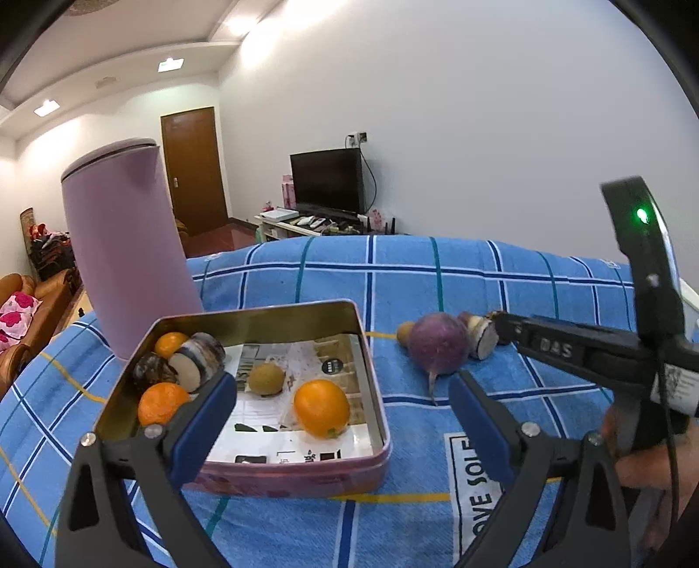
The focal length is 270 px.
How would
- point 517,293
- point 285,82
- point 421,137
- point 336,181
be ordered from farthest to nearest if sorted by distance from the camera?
point 285,82
point 336,181
point 421,137
point 517,293

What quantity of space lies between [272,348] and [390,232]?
1.380m

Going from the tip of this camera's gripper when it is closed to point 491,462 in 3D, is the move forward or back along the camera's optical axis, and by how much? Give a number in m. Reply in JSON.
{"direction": "back", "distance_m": 0.066}

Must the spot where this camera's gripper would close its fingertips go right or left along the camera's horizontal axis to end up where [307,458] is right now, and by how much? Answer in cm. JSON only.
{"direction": "left", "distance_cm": 2.3}

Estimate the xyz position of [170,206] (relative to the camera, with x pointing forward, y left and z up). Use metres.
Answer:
(0.239, 0.192, 0.103)

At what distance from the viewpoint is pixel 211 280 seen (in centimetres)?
34.6

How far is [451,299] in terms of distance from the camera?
27.8cm

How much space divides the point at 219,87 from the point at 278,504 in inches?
193.78

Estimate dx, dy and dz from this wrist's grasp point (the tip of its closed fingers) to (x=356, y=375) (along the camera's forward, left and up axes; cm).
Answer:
(8.7, -1.2, -2.9)

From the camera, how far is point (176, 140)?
2.974 m

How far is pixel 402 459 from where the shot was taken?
15.0 centimetres

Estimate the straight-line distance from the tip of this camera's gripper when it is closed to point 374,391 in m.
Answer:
0.046

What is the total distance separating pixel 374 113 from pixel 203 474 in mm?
1856

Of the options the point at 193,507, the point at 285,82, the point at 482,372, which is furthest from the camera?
the point at 285,82

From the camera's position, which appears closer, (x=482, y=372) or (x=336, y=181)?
(x=482, y=372)

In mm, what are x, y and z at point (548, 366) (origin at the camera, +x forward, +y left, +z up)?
(196, -199, -65)

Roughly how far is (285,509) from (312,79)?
2.454 m

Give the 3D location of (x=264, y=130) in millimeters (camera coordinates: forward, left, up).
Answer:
(2431, 859, 1850)

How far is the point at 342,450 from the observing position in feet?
0.516

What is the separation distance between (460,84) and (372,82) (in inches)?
24.68

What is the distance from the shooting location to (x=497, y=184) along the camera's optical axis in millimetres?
1067

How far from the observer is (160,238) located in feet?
0.726

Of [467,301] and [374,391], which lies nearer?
[374,391]

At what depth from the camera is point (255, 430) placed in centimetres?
17.4

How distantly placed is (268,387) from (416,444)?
0.118 m

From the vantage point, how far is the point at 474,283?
0.281m

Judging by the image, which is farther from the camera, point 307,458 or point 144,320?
point 144,320
